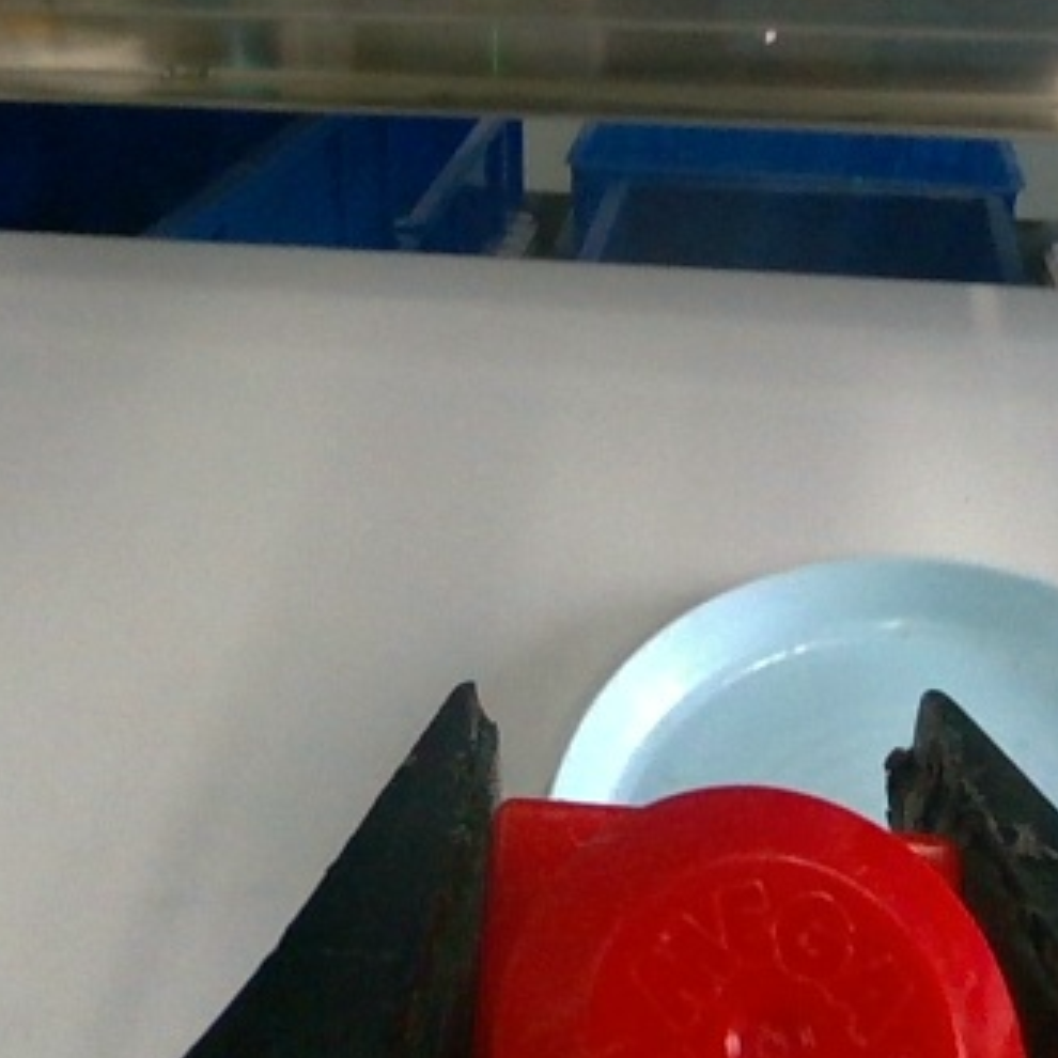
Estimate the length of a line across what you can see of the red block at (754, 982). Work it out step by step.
Physical span ≈ 2.9 cm
Edge pixels: (488, 982), (1005, 982)
Span in pixels = 1005 - 488 = 517 px
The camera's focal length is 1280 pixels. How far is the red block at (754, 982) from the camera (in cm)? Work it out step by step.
Distance = focal length * physical span / span in pixels = 1280 * 2.9 / 517 = 7.2 cm
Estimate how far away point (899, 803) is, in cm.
9.9
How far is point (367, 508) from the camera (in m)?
0.407
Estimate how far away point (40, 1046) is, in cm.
28.0
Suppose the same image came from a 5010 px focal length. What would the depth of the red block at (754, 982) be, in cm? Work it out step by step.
Distance = focal length * physical span / span in pixels = 5010 * 2.9 / 517 = 28.1 cm
